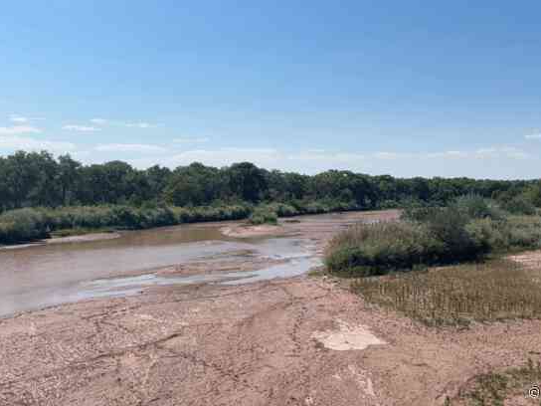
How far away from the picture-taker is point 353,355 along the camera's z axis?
10684 millimetres

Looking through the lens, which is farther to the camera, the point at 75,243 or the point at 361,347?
the point at 75,243

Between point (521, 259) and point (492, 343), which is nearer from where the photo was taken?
point (492, 343)

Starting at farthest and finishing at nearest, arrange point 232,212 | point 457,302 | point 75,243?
point 232,212, point 75,243, point 457,302

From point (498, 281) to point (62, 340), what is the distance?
15.8 metres

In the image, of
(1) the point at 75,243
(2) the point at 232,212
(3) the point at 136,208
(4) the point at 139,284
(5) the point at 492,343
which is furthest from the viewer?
(2) the point at 232,212

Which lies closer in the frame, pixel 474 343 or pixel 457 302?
pixel 474 343

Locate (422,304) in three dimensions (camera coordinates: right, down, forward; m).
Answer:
(4.93, 3.32, 14.83)

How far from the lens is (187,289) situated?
19803 millimetres

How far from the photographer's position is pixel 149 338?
12539mm

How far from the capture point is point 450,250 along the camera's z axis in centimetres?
2515

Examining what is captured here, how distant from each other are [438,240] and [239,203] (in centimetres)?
5558

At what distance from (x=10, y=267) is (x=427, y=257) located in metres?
24.0

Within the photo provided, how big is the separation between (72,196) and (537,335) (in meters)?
67.8

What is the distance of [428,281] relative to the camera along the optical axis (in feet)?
61.3

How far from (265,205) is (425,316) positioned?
2590 inches

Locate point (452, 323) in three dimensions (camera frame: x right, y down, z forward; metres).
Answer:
(5.10, 3.38, 12.73)

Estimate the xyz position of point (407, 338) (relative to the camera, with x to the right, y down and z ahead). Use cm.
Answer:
(350, 347, 1167)

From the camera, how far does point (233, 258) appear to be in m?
29.9

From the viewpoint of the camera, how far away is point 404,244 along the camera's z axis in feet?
76.0

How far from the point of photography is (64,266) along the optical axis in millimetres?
28080

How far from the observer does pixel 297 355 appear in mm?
10872

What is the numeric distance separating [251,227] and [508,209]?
2756 centimetres
